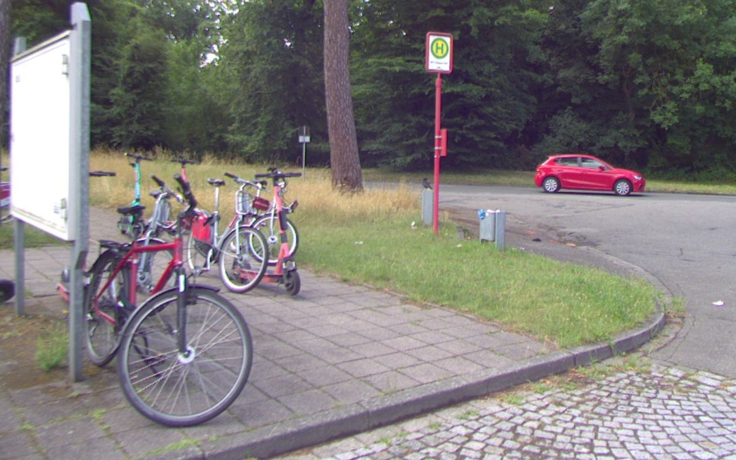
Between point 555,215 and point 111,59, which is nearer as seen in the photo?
point 555,215

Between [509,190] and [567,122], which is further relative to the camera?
[567,122]

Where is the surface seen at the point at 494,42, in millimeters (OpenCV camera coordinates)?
(6300, -8975, 32912)

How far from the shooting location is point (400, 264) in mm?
8296

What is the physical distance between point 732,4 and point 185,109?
3299 cm

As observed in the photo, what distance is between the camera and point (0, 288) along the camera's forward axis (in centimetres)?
609

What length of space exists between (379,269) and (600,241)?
24.8 feet

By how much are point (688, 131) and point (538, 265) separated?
1415 inches

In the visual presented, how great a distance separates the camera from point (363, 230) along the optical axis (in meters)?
12.0

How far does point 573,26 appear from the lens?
37.2 metres

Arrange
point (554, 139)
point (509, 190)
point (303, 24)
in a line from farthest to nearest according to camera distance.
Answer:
point (554, 139), point (303, 24), point (509, 190)

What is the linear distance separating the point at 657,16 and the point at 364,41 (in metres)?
15.5

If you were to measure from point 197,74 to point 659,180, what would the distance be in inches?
1231

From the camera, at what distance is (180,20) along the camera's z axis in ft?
229

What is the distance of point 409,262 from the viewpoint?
28.2 feet

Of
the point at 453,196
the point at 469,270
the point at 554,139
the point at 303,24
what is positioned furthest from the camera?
the point at 554,139

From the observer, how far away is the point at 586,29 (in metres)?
37.2

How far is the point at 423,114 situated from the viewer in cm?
3337

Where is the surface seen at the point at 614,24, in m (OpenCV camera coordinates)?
(12.98, -10.40, 34.51)

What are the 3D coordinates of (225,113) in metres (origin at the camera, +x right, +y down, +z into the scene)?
(-9.49, -7.49, 45.16)

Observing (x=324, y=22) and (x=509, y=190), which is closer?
(x=324, y=22)

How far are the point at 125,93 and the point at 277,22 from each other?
1063 centimetres

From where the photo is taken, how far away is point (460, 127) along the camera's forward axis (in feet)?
110
